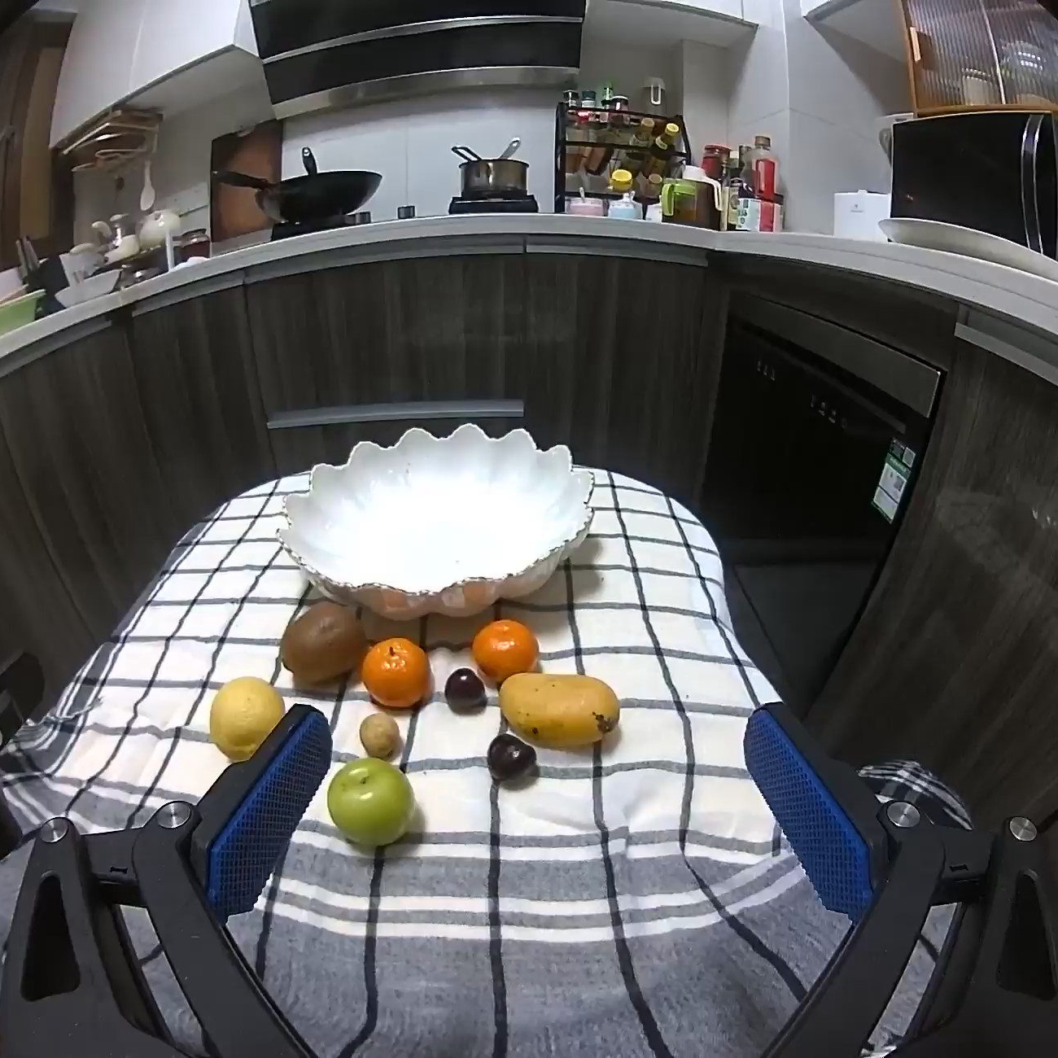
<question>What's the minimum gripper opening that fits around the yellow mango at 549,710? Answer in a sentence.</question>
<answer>The span of the yellow mango at 549,710 from edge to edge is 4.5 cm.</answer>
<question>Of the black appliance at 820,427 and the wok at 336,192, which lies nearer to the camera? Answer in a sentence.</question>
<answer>Of the black appliance at 820,427 and the wok at 336,192, the one in front from the camera's view is the black appliance.</answer>
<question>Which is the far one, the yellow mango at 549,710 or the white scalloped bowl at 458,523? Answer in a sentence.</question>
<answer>Of the yellow mango at 549,710 and the white scalloped bowl at 458,523, the camera is farther from the white scalloped bowl.</answer>
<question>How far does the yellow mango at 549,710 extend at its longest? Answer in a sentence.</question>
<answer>From one end to the other, the yellow mango at 549,710 is roughly 7.2 cm.</answer>
